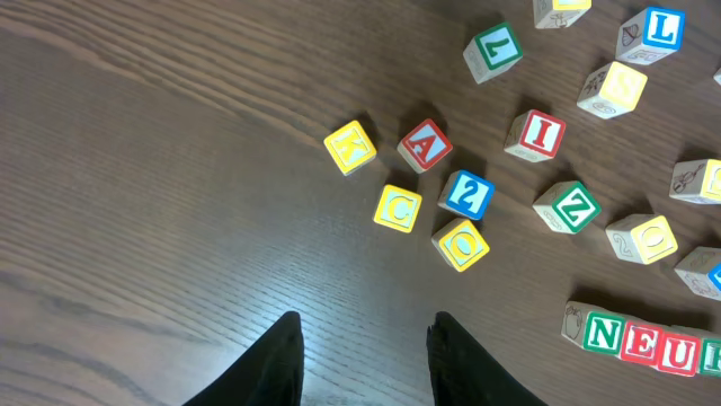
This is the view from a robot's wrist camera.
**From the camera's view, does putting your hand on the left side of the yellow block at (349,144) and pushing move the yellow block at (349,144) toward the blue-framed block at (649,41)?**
yes

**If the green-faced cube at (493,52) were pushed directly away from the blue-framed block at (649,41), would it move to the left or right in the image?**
left

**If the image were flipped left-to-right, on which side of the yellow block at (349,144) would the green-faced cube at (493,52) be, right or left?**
left

